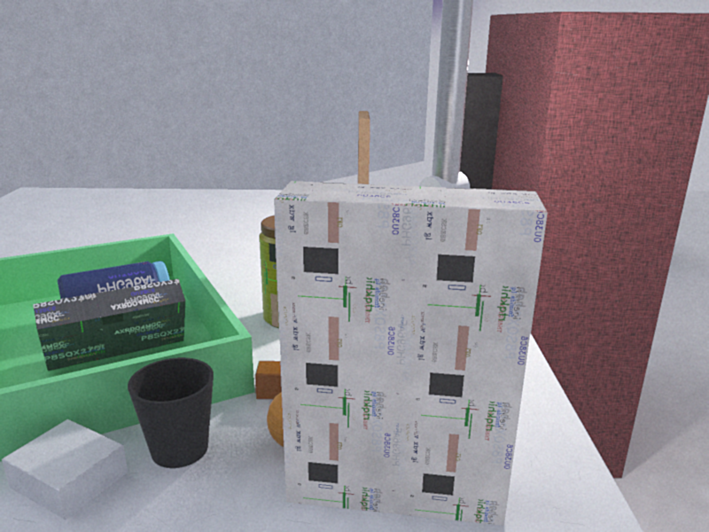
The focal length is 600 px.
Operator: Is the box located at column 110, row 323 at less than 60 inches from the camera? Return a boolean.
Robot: true
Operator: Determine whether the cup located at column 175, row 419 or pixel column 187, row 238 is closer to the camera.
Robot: the cup located at column 175, row 419
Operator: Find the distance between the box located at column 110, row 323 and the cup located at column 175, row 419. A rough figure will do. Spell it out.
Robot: nine inches
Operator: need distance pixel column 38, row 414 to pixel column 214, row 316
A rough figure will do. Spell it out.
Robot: ten inches
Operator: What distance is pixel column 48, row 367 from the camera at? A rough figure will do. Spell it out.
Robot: twenty-nine inches
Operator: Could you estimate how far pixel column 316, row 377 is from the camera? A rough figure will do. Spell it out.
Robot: nineteen inches
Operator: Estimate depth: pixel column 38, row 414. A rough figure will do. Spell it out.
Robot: twenty-three inches
